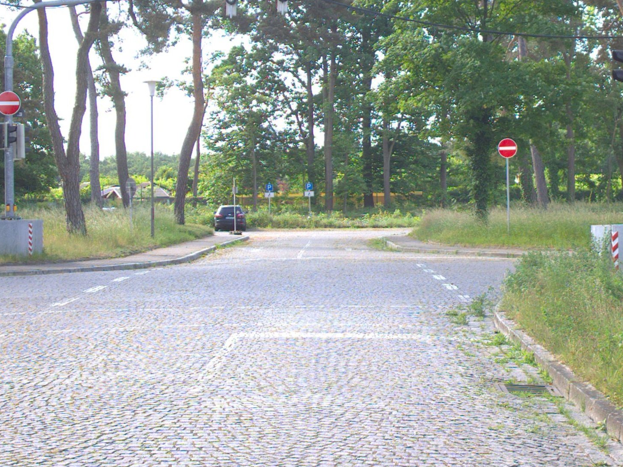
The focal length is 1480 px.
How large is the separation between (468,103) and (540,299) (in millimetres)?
32529

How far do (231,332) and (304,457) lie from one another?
8.15 metres

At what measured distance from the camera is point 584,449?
9672 millimetres

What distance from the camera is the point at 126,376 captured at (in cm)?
1289

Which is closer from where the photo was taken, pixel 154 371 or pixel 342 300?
pixel 154 371

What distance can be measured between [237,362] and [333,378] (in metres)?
1.58

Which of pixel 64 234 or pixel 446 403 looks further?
pixel 64 234

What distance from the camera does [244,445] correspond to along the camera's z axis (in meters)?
9.27

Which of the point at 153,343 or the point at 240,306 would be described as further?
the point at 240,306

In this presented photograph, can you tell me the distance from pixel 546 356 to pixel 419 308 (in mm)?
6169

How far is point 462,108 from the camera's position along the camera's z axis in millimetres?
48372

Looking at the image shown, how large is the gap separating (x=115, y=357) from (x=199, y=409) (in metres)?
4.08

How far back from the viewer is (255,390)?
1185 cm

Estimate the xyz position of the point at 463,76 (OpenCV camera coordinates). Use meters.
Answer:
(4.86, -5.00, 47.12)

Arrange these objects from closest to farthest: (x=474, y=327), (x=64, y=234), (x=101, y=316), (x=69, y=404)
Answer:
(x=69, y=404)
(x=474, y=327)
(x=101, y=316)
(x=64, y=234)

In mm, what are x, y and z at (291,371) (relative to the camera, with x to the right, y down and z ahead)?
(-176, 1224, 13168)

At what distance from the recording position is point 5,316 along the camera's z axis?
68.7 feet

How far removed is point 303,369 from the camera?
13308 mm

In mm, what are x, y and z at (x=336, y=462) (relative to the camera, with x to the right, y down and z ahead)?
(144, 1334, 8647)

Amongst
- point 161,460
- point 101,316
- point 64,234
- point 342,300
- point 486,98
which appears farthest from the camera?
point 486,98

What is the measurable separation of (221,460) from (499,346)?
7.81 m

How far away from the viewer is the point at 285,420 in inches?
401

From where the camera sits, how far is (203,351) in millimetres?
14930
